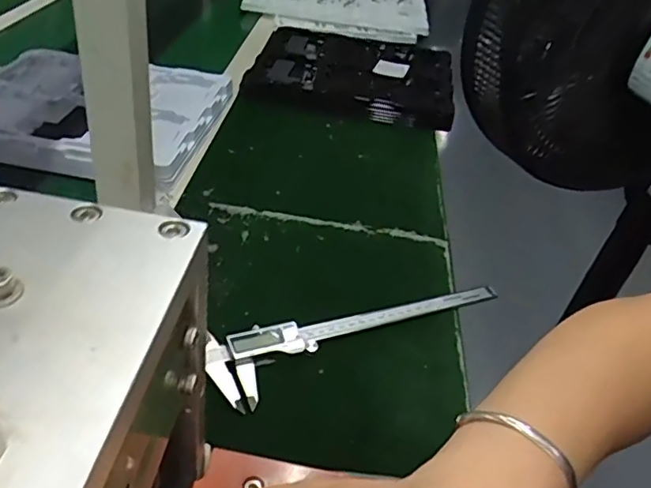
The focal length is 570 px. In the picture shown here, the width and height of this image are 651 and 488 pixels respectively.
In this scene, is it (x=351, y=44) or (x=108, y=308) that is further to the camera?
(x=351, y=44)

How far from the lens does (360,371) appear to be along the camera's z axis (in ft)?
1.524

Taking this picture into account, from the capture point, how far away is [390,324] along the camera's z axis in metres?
0.508

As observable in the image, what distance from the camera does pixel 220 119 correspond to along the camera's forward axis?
75.5 cm

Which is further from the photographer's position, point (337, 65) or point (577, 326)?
point (337, 65)

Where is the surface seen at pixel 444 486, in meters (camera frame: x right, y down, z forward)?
(0.047, 0.097, 0.233)

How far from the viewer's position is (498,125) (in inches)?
23.38

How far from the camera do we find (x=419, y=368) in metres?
0.480

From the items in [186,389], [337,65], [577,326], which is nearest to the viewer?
[186,389]

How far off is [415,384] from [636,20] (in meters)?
0.415

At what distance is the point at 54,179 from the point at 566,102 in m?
0.531

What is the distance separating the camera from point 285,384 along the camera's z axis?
1.424ft

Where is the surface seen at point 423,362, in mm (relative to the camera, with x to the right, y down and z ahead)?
(82, 99, 486)

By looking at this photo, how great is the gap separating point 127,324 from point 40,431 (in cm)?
3.5

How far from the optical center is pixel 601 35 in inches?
24.27

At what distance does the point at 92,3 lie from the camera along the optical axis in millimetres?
390

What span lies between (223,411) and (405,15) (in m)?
1.001

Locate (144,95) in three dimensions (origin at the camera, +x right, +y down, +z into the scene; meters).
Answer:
(-0.146, -0.121, 0.453)

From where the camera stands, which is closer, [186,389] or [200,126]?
[186,389]

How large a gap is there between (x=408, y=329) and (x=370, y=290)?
53 mm

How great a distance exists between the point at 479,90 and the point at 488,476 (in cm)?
41.8

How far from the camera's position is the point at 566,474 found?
0.818ft

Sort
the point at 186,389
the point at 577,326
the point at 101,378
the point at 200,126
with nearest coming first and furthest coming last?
the point at 101,378, the point at 186,389, the point at 577,326, the point at 200,126
